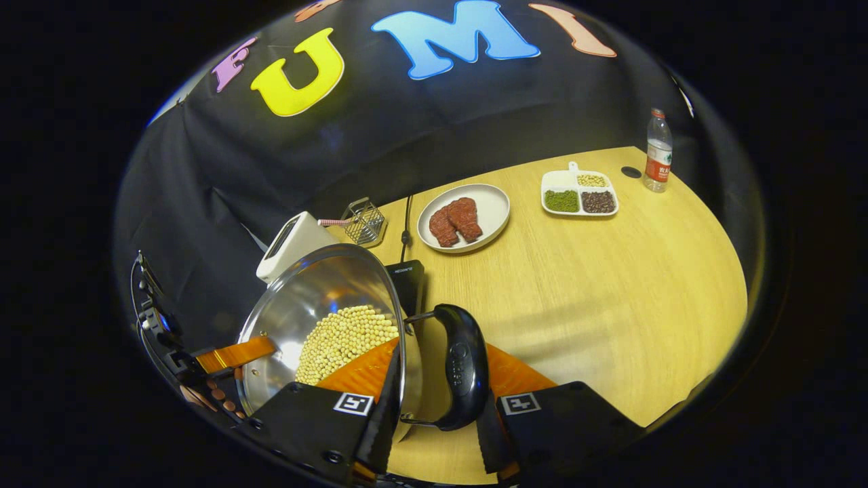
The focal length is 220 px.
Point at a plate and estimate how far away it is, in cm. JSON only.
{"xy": [492, 200], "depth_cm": 47.6}
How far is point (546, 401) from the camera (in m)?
0.05
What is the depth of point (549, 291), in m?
0.29
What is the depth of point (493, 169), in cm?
58.8
